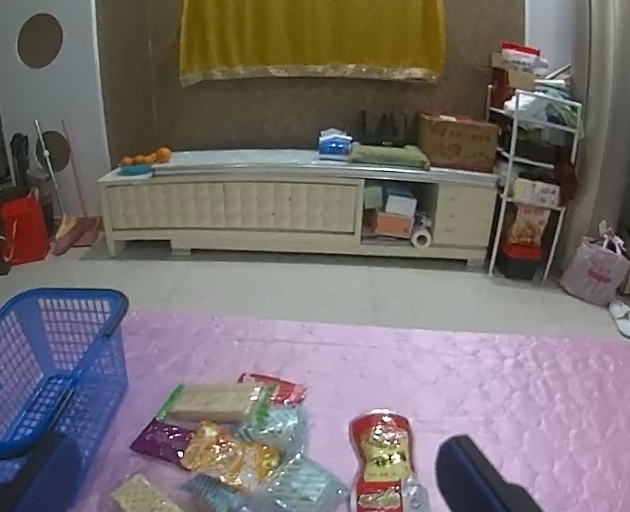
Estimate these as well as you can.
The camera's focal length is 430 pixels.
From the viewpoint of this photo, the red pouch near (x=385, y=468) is 38.1 cm away.
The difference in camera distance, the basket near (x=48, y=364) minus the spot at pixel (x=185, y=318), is -16.0 cm.
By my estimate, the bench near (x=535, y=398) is 50.0 cm from the camera.
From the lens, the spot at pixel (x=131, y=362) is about 53.3 cm away.
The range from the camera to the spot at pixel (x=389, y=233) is 175.5 cm.
